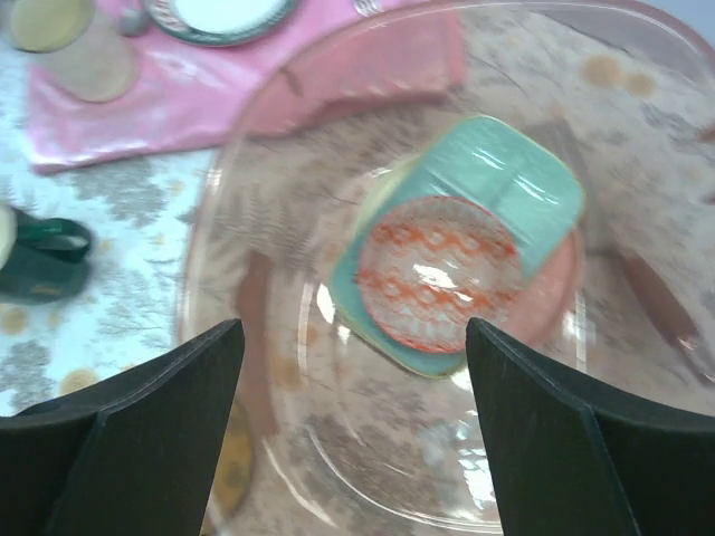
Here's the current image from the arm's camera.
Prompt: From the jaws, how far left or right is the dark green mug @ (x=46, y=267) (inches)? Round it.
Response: left by 11 in

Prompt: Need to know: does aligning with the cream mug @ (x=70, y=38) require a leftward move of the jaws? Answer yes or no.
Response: yes

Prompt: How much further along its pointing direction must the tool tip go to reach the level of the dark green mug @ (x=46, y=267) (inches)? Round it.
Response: 6 in

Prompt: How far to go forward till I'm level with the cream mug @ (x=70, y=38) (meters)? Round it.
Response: 0.35 m

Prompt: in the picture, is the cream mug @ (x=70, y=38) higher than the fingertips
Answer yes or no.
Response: yes

